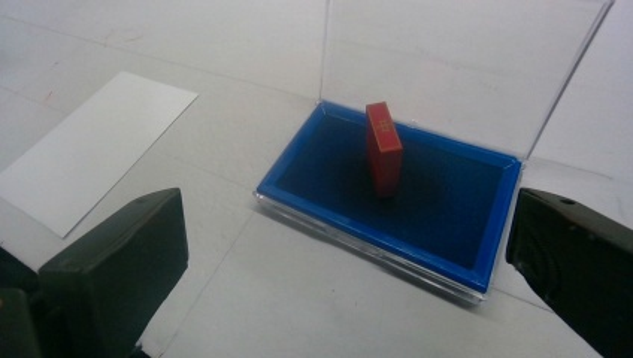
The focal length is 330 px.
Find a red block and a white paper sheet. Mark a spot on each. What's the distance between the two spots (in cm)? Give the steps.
Red block: pixel (382, 139), depth ≈ 15.1 cm
White paper sheet: pixel (60, 178), depth ≈ 25.0 cm
Gap across the image ≈ 23.1 cm
Depth gap = 25.0 − 15.1 = 9.9 cm
Straight-line distance = √(gap across the image² + depth gap²) = √(23.1² + 9.9²) = 25.1 cm
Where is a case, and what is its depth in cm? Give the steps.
Pixel: (466, 63)
Edge pixels: (322, 59), (532, 149)
Size in the image = √((532 − 322)² + (149 − 59)²) = 228 px
Real size ≈ 15.2 cm
Distance from the camera = focal length × real size ÷ size in the image = 330 × 15.2 ÷ 228 = 22.0 cm
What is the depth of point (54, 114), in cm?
29.7
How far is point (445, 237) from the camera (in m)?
0.167
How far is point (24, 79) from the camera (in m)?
0.334
